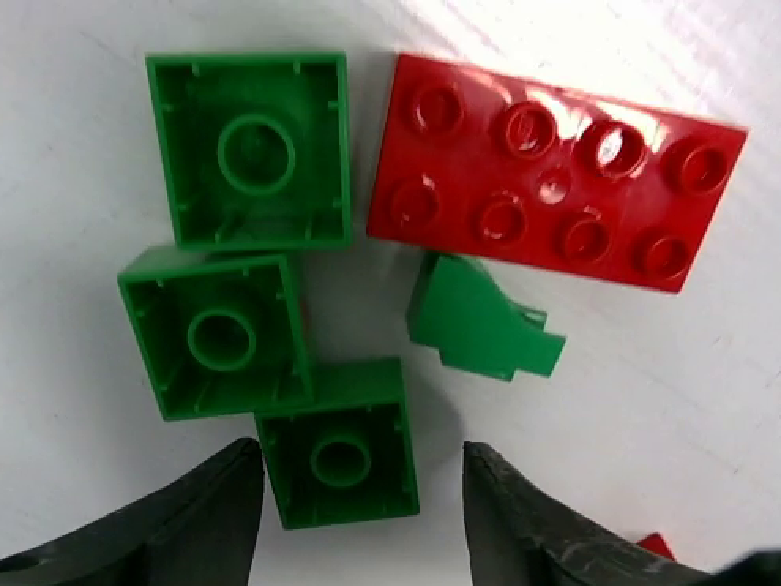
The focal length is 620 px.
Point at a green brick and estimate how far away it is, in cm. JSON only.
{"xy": [340, 450], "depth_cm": 13.9}
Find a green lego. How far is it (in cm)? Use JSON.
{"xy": [253, 127], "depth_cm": 11.2}
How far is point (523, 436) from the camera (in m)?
0.159
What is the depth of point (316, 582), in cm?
18.1
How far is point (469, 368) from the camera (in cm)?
13.2
